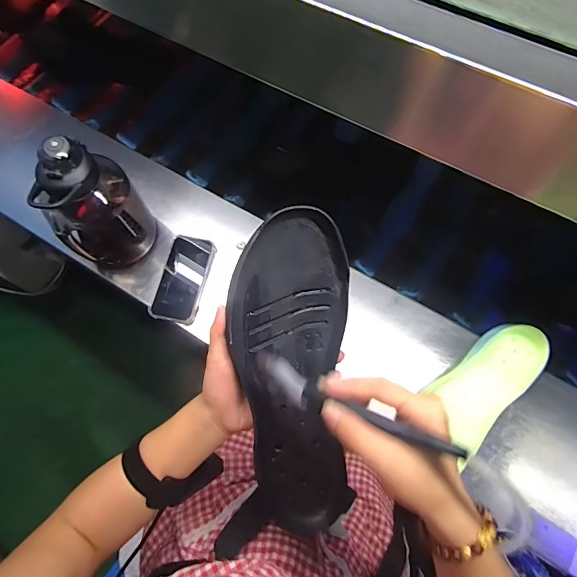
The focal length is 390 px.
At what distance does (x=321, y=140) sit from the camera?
769mm

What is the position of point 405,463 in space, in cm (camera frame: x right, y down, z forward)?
(7.8, 11.6, 26.1)

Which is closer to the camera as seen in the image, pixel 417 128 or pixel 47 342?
pixel 417 128

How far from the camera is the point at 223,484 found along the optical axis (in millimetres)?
514

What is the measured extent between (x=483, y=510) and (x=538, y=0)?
0.386m

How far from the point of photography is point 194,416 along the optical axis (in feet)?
1.266

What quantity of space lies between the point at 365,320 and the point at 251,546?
13.57 inches

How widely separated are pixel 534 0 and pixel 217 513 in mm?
596

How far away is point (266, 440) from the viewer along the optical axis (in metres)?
0.379

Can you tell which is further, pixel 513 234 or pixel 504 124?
pixel 513 234

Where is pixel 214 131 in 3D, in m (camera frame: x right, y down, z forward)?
(-0.157, -0.333, 0.833)

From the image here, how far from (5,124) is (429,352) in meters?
0.957

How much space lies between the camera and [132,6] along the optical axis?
0.543 meters

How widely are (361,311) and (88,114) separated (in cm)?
78.1

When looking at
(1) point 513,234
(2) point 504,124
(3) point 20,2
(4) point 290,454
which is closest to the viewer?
(4) point 290,454

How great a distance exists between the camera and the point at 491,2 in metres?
0.299

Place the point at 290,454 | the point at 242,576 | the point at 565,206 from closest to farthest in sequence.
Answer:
the point at 242,576
the point at 290,454
the point at 565,206

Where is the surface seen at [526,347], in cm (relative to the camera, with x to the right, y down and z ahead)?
(35.0, 8.7, 57.7)

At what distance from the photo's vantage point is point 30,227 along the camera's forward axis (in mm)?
787

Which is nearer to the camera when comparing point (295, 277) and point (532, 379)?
point (295, 277)

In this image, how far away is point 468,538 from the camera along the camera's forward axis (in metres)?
0.262

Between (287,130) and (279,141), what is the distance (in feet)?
0.089

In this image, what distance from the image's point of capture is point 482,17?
296 millimetres
